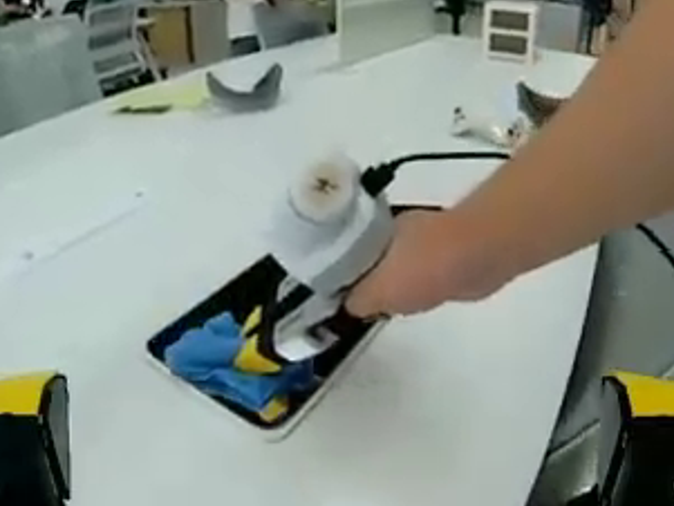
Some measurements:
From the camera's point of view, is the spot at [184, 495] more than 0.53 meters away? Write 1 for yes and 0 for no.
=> 0
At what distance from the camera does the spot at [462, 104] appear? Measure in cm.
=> Its depth is about 104.0 centimeters.
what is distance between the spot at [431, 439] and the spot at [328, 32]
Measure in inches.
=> roughly 75.0 inches
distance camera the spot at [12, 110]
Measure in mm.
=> 957 millimeters or so.
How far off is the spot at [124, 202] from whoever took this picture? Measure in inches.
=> Roughly 25.7 inches from the viewpoint.
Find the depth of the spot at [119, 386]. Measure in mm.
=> 378 millimeters, roughly.
